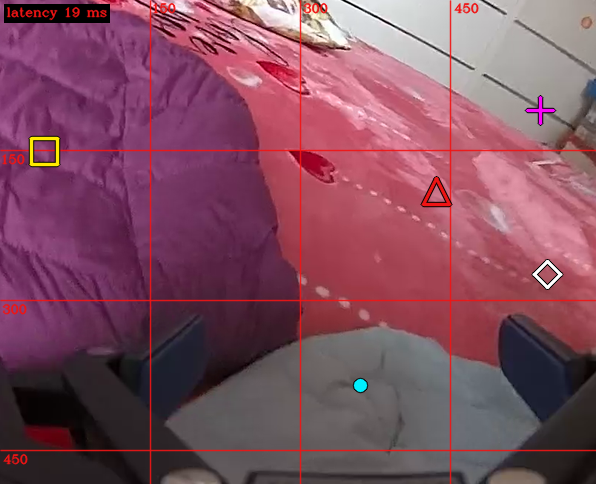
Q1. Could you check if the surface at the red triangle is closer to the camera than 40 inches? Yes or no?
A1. Yes.

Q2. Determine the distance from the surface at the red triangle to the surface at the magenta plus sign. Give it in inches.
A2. About 76.8 inches.

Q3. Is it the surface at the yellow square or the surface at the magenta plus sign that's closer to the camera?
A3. The surface at the yellow square.

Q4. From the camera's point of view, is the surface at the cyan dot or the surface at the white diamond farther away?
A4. The surface at the white diamond.

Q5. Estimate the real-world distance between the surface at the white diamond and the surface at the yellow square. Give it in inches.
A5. About 20.6 inches.

